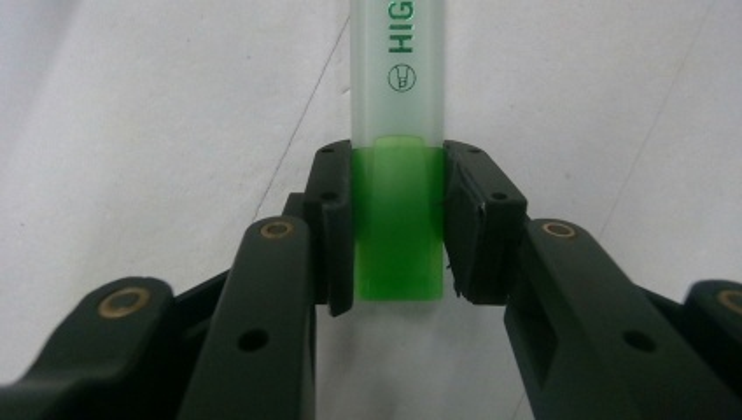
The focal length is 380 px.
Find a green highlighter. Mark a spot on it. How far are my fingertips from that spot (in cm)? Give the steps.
Where the fingertips would meet: at (387, 193), depth: about 10.8 cm
Green highlighter: at (394, 27), depth: about 9.5 cm
Ahead = object depth - fingertip depth = 9.5 - 10.8 = -1.3 cm
Right of the fingertips: about 0.1 cm
Down from the fingertips: about -4.1 cm
Total distance = sqrt(ahead^2 + right^2 + down^2) = sqrt((-1.3)^2 + 0.1^2 + (-4.1)^2) = 4.3 cm
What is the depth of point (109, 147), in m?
0.11
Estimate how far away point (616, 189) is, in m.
0.11
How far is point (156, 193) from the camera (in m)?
0.11
